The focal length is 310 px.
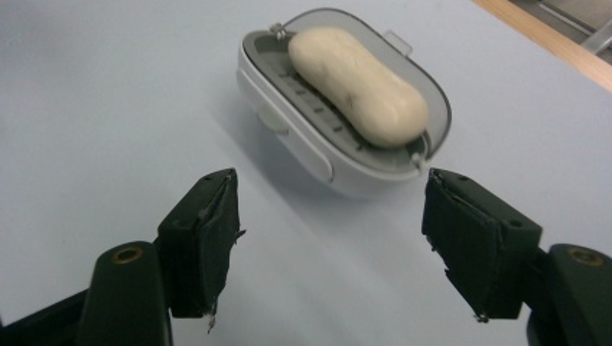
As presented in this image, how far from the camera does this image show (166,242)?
6.7 centimetres

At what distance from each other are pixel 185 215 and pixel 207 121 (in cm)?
16.4

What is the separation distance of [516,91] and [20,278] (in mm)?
356

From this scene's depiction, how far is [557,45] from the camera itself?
292 millimetres

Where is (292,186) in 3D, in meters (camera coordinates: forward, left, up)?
(0.203, 0.008, -0.009)

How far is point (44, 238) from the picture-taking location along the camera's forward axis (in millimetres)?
184

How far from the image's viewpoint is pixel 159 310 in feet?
0.173

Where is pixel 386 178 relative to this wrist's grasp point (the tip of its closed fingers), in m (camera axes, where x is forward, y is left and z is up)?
(0.041, -0.031, 0.004)

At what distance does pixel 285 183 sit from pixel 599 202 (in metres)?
0.210

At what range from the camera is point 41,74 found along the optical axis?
0.236 m

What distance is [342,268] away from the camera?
0.598 ft

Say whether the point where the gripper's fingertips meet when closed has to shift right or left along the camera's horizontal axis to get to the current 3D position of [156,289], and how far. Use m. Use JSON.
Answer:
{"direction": "left", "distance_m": 0.036}

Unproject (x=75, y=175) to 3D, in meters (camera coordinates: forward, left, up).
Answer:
(0.202, 0.149, -0.002)

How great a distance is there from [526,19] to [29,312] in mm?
448

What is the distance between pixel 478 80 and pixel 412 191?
0.395 feet

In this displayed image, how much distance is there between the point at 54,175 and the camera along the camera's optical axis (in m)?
0.201

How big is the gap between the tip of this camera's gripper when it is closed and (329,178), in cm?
4.2

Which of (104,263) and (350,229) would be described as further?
(350,229)

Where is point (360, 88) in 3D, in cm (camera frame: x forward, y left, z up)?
(16.1, -2.8, 4.3)

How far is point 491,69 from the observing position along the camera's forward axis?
0.839ft

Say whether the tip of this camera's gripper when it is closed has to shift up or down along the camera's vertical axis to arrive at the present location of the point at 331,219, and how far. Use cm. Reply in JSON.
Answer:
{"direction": "down", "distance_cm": 2.3}

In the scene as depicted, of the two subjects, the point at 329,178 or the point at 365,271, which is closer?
the point at 329,178

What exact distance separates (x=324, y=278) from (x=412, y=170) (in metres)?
0.078

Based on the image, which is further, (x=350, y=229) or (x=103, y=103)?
(x=103, y=103)

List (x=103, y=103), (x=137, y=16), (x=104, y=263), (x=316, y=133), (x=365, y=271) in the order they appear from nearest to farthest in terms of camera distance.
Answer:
(x=104, y=263) → (x=316, y=133) → (x=365, y=271) → (x=103, y=103) → (x=137, y=16)

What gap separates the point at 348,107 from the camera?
163 millimetres

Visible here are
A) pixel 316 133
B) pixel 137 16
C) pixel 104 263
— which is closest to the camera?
pixel 104 263
